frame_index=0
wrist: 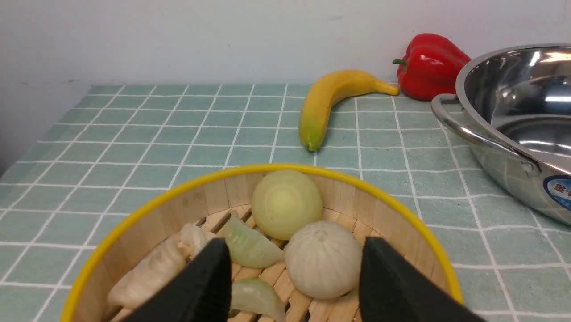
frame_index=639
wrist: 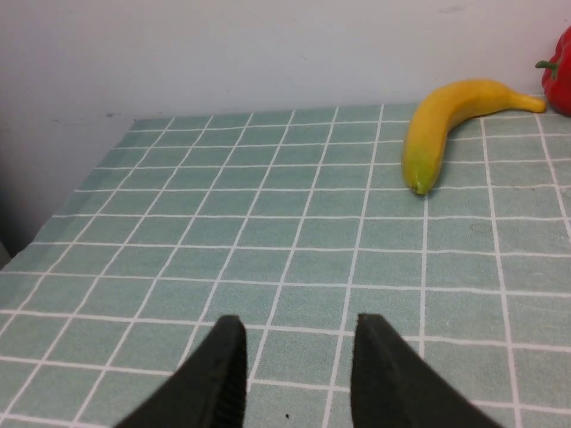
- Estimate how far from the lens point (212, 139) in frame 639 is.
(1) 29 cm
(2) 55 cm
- 2
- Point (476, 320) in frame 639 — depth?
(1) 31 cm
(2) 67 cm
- 1
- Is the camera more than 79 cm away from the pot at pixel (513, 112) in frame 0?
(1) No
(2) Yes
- 1
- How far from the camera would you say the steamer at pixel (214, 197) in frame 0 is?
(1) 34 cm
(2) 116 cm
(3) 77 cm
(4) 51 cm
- 1
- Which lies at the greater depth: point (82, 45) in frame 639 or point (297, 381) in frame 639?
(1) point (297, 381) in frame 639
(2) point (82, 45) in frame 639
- 2
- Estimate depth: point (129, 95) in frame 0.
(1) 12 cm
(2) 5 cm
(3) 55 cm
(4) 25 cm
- 3
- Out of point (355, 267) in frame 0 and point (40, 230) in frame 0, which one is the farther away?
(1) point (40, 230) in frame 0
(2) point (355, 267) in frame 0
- 1
